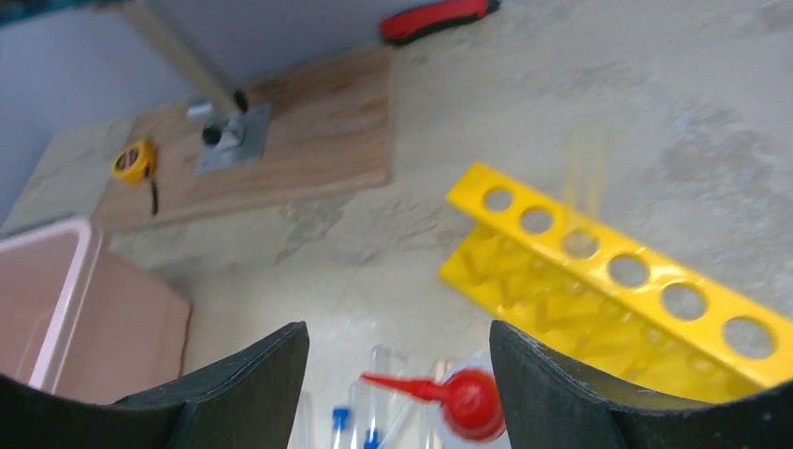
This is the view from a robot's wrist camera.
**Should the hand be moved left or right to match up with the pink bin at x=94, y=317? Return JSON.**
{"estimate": "left"}

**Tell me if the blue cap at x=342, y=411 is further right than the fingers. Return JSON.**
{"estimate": false}

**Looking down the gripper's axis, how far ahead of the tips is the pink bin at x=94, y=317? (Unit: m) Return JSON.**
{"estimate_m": 0.108}

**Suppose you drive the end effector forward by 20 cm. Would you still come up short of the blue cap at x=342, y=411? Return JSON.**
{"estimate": false}

